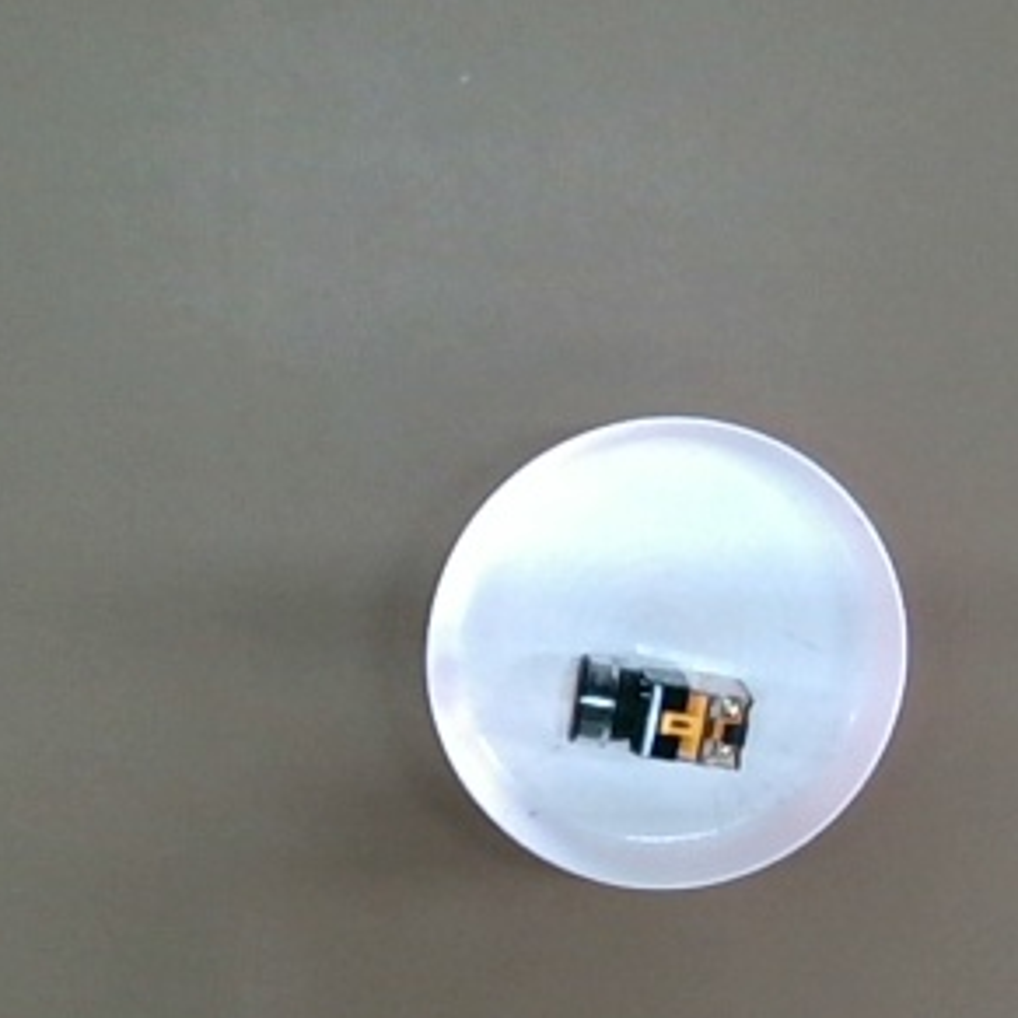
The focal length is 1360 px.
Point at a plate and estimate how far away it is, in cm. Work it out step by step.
Position in the image: (662, 547)
Endpoints: (428, 652), (904, 652)
Size in pixels = 904 - 428 = 476 px
Real size ≈ 18.5 cm
Distance from the camera = focal length · real size / size in pixels = 1360 · 18.5 / 476 = 52.9 cm
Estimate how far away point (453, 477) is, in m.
0.520
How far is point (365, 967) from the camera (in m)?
0.552
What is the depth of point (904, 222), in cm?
51.6
